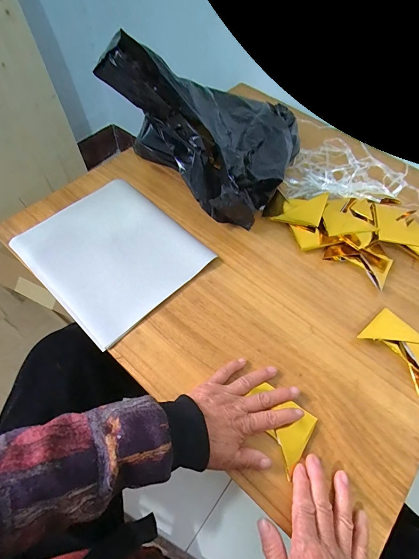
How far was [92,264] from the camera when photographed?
18.33 inches

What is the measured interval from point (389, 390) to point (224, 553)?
0.550m

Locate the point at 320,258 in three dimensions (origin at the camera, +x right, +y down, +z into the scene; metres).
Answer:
(0.181, -0.034, 0.495)

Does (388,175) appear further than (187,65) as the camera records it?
No

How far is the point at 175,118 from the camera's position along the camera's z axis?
512mm

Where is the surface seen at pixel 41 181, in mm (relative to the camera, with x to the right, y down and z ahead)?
(-568, -329, 1016)

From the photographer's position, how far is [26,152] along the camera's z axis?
94.2 centimetres

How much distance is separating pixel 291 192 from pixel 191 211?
0.617ft

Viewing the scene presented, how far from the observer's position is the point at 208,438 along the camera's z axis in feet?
1.032

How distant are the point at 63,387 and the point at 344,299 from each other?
0.421 m

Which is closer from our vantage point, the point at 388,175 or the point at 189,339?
the point at 189,339

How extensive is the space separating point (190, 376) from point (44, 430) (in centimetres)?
17.9

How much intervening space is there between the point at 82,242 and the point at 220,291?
0.769 ft

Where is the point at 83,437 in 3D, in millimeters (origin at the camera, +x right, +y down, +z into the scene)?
(-114, 142, 268)

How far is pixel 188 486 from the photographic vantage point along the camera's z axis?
699 mm

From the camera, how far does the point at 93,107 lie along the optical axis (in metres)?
1.143

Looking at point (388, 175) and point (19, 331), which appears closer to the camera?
point (388, 175)

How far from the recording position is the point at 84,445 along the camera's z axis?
264 millimetres

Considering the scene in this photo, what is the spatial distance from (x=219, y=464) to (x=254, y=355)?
14.0 centimetres

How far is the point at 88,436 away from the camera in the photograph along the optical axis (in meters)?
0.270

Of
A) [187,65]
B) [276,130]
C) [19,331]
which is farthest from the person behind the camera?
[187,65]

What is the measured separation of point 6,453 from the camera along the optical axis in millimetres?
234

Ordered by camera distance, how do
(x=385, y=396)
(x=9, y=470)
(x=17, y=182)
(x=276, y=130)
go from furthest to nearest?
(x=17, y=182) > (x=276, y=130) > (x=385, y=396) > (x=9, y=470)
